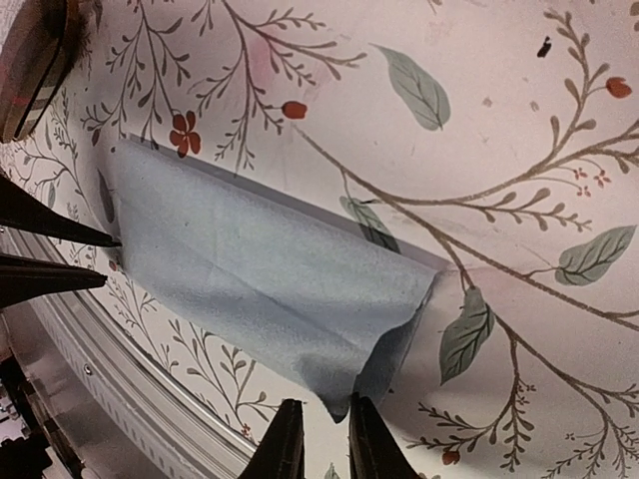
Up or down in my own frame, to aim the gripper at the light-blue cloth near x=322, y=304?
up
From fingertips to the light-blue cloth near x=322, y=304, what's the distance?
3.3 cm
